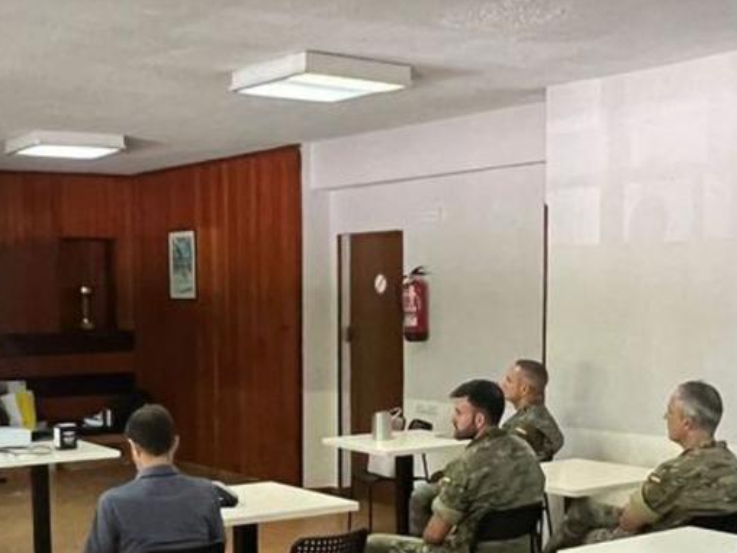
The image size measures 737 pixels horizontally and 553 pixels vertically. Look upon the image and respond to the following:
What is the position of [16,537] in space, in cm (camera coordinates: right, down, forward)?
(-227, 168, 750)

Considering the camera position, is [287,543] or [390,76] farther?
[287,543]

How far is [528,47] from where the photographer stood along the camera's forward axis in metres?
5.71

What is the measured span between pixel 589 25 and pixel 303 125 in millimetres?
3179

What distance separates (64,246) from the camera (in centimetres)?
1104

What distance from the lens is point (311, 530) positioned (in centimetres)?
782

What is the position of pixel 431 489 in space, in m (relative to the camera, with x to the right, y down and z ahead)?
(0.30, 1.00, 5.62)

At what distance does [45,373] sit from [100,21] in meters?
6.42

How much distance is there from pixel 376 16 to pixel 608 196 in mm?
2164

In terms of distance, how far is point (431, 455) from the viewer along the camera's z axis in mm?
7884

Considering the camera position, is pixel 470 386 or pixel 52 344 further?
pixel 52 344

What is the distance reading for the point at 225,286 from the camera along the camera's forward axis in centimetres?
996

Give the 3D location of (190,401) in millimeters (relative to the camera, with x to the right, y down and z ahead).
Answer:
(-1563, 1095, 10452)

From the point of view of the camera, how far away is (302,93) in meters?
6.28

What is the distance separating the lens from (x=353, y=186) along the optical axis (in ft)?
29.3

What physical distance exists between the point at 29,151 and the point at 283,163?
190 cm

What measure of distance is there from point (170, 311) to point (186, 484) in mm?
6717

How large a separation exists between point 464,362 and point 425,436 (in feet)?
3.89

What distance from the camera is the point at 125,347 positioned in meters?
11.2

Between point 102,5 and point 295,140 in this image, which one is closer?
point 102,5

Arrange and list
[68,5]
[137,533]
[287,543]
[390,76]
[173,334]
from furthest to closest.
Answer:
[173,334] > [287,543] > [390,76] > [68,5] > [137,533]

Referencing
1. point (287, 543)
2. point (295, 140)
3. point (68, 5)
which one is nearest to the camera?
point (68, 5)

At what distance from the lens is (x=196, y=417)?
10.4 metres
